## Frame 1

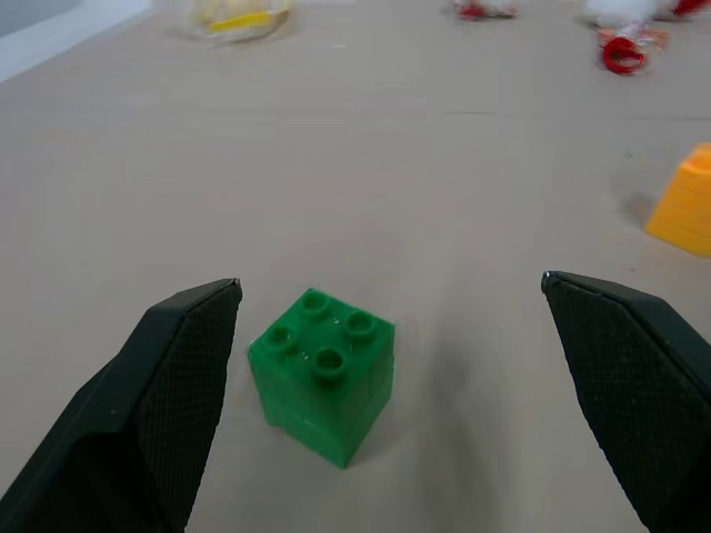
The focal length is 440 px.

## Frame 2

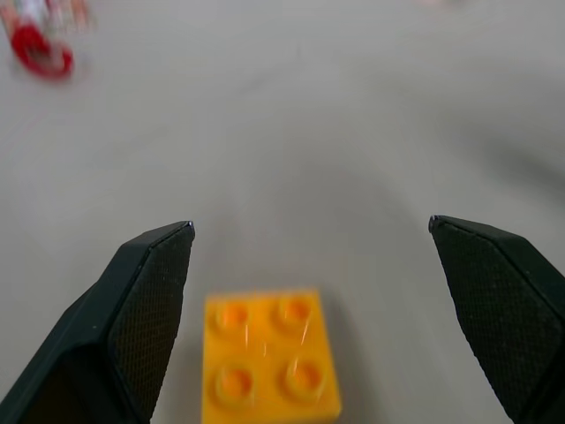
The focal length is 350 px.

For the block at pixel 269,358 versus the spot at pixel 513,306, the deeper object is the block at pixel 269,358.
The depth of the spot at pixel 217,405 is 91 millimeters.
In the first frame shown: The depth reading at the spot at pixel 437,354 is 163 millimeters.
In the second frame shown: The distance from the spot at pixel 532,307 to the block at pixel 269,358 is 67 millimeters.
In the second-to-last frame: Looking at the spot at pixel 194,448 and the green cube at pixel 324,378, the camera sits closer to the spot at pixel 194,448.
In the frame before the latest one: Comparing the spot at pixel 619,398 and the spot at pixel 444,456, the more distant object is the spot at pixel 444,456.
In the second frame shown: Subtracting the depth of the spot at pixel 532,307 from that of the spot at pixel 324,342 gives 44 millimeters.
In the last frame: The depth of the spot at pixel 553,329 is 57 millimeters.
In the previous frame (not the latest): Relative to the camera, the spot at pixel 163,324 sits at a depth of 71 millimeters.
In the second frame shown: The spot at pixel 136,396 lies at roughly 62 millimeters from the camera.
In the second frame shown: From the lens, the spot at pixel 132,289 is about 63 millimeters away.
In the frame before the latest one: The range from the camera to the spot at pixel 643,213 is 223 millimeters.
